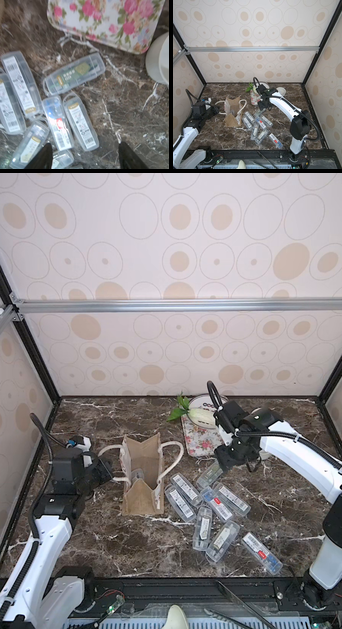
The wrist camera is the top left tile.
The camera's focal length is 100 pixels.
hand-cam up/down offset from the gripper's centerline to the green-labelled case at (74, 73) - up by 2.1 cm
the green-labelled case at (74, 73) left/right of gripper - left
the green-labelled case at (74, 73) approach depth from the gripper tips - 14.3 cm
